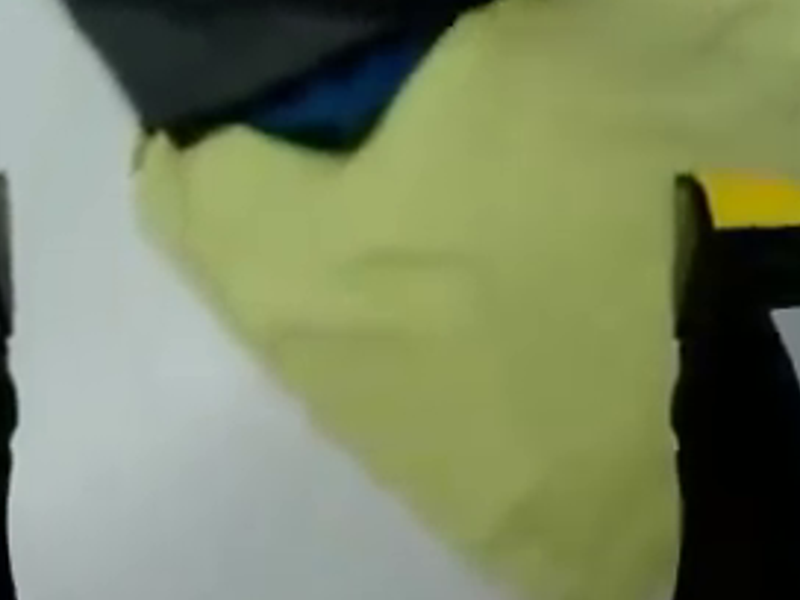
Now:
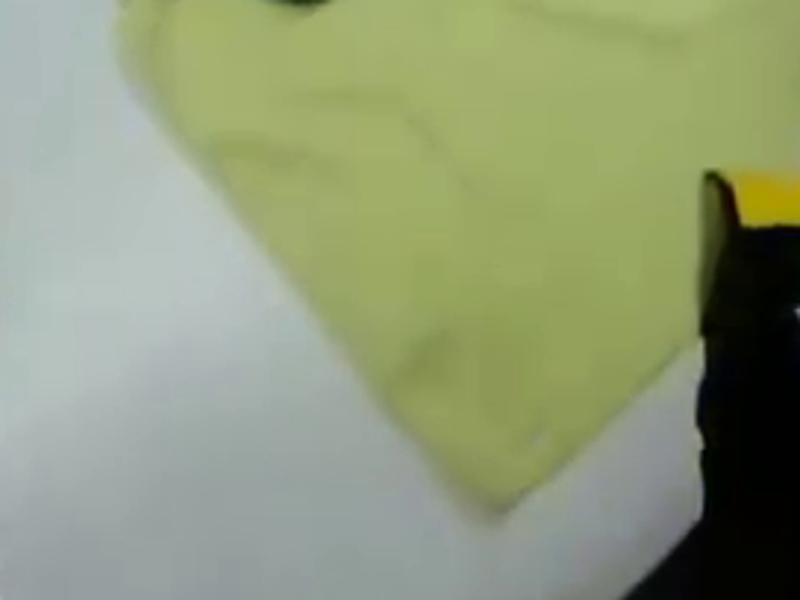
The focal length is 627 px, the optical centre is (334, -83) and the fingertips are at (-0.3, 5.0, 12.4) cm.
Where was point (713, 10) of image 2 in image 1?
[752, 91]
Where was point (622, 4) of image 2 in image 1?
[664, 105]
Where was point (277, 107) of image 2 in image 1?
[322, 280]
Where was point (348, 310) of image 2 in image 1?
[424, 488]
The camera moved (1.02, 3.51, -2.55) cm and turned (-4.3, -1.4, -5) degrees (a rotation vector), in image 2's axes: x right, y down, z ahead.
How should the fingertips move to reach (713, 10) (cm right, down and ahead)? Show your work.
In image 1: (752, 91)
Lens distortion: too large to triangulate
Depth by eye ~ 24.9 cm
Right of the camera ~ 17.5 cm
Down from the camera ~ 4.3 cm
From the fingertips = (right, down, depth) - fingertips = (17.5, 4.3, 24.9) - (-0.3, 5.0, 12.4) = (17.8, -0.7, 12.5) cm
Between the fingers? no
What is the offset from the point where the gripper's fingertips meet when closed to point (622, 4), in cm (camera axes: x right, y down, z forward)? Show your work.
In image 1: (664, 105)
Lens distortion: too large to triangulate
Depth by eye ~ 25.4 cm
Right of the camera ~ 12.7 cm
Down from the camera ~ 3.9 cm
From the fingertips = (right, down, depth) - fingertips = (12.7, 3.9, 25.4) - (-0.3, 5.0, 12.4) = (13.0, -1.1, 13.0) cm
Between the fingers? no
